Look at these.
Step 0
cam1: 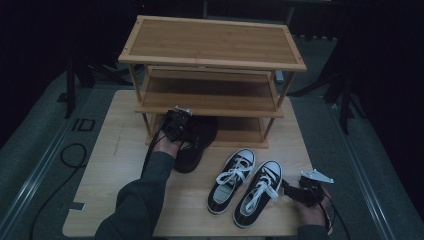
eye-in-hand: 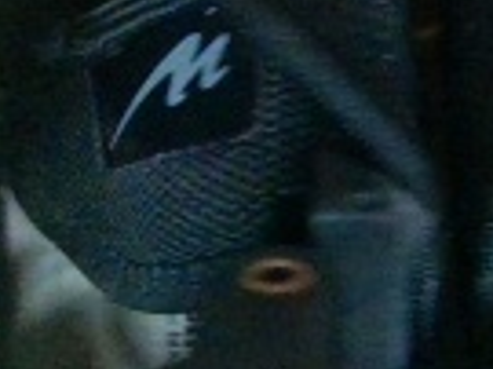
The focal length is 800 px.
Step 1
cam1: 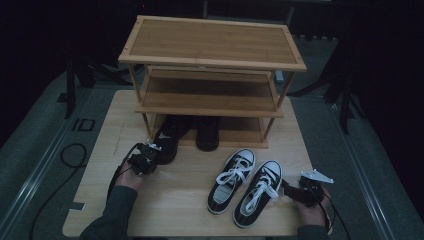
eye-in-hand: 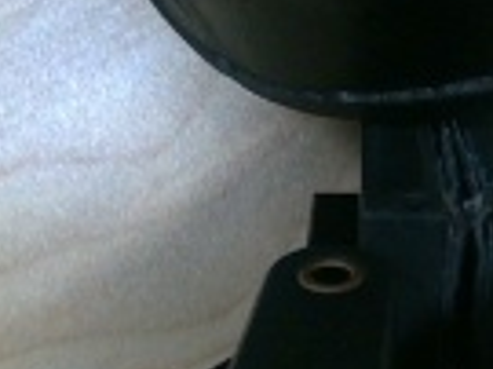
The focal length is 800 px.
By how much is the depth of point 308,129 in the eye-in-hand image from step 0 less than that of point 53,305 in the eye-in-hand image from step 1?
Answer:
0.033 meters
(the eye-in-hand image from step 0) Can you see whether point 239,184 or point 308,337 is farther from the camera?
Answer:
Point 239,184
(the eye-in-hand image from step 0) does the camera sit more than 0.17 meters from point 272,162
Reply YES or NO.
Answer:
NO
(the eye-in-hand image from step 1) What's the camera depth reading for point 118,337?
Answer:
0.119 meters
